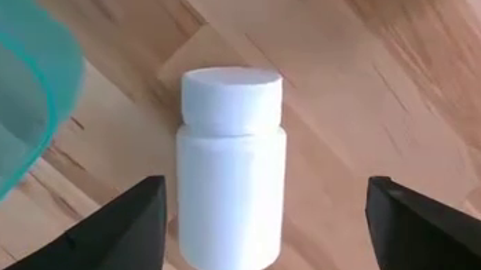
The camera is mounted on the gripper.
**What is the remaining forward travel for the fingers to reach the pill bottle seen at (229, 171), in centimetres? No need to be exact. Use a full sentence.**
Looking down the gripper's axis, the fingertips are behind the pill bottle seen at (229, 171) by 4 cm.

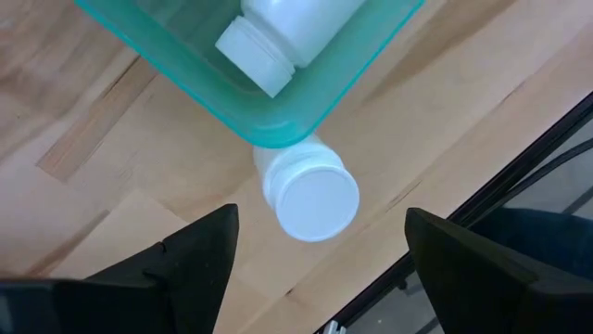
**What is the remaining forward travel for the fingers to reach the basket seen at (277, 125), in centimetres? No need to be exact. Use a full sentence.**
Looking down the gripper's axis, the fingertips are behind the basket seen at (277, 125) by 3 cm.

